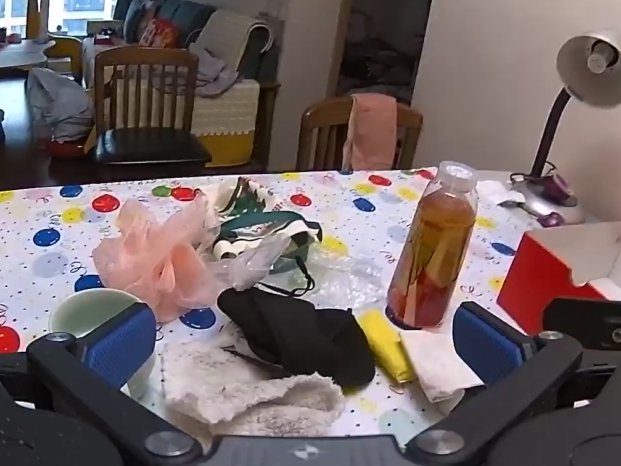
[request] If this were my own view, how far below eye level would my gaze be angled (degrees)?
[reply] 29°
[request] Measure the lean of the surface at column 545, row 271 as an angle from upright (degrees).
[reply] 2°
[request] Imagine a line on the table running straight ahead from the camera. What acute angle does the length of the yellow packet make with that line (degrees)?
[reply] 29°
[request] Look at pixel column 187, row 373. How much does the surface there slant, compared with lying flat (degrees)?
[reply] 12°
